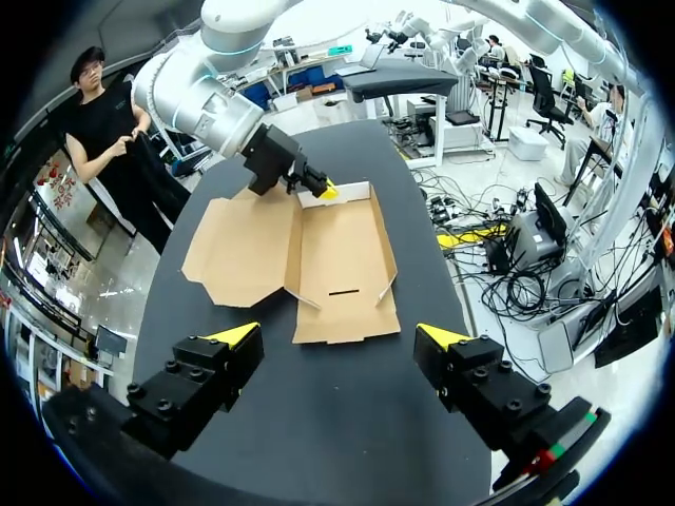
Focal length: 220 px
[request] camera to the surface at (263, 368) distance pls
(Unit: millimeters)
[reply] 276 millimeters
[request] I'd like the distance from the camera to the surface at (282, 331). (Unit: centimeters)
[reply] 30.6 centimeters
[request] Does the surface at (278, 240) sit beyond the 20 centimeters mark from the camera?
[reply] yes
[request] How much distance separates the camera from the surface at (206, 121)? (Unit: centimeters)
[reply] 23.4 centimeters
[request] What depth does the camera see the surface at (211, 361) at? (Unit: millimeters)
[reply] 62 millimeters
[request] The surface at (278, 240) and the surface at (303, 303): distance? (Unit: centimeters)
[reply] 10.6 centimeters
